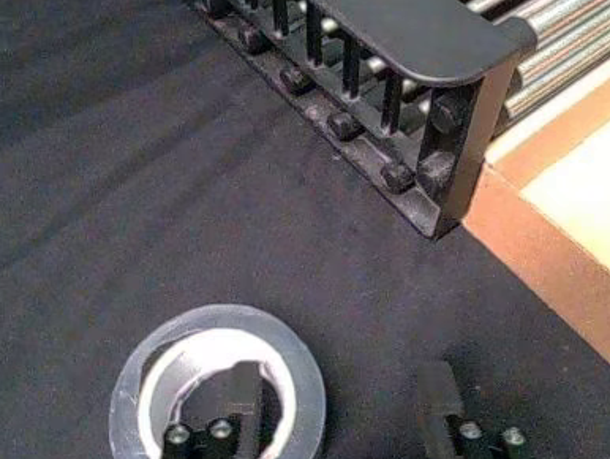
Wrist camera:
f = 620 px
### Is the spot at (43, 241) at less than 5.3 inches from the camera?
no

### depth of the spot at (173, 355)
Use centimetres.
18.3 centimetres

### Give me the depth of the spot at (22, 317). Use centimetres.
21.5 centimetres

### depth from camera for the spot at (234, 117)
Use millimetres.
260 millimetres

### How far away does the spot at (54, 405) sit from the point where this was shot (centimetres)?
19.8 centimetres

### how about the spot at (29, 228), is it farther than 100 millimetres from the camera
yes

